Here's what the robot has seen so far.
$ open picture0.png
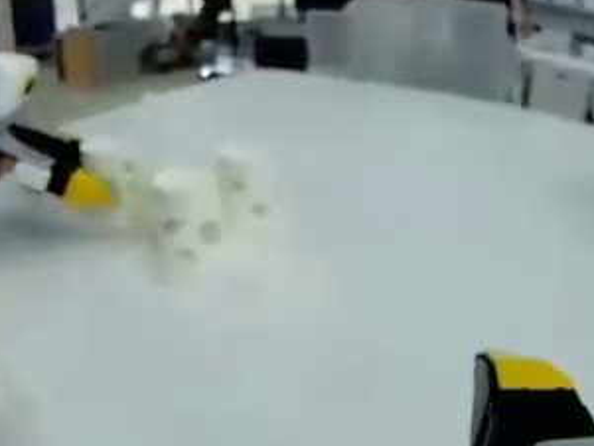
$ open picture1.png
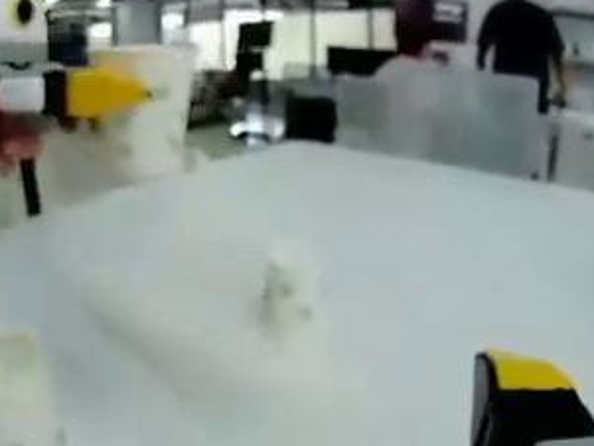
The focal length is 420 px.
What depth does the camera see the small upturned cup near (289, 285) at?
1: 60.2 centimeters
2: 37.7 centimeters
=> 2: 37.7 centimeters
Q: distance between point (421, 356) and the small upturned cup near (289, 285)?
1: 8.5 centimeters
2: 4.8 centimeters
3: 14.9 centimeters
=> 3: 14.9 centimeters
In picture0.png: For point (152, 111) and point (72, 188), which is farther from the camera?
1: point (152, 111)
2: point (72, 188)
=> 1: point (152, 111)
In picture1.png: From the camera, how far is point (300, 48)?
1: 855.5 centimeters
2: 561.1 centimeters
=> 2: 561.1 centimeters
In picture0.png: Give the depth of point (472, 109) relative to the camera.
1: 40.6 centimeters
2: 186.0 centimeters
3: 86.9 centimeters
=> 3: 86.9 centimeters
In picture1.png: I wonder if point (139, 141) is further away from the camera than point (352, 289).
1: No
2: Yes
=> 1: No
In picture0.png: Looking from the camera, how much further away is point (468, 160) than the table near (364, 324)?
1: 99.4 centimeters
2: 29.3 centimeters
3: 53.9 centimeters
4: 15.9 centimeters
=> 2: 29.3 centimeters
